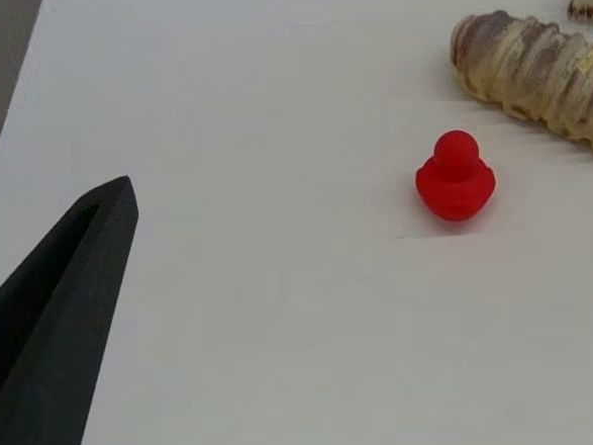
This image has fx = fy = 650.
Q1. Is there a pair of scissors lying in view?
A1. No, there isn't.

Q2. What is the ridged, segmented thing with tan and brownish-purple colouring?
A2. It looks like a plump toy grub or larva.

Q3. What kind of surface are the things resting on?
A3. A plain white, smooth surface.

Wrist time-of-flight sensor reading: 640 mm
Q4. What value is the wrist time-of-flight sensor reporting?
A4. 640 mm

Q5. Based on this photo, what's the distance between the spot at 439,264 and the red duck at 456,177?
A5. approximately 5.1 cm

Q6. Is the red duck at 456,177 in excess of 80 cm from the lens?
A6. no

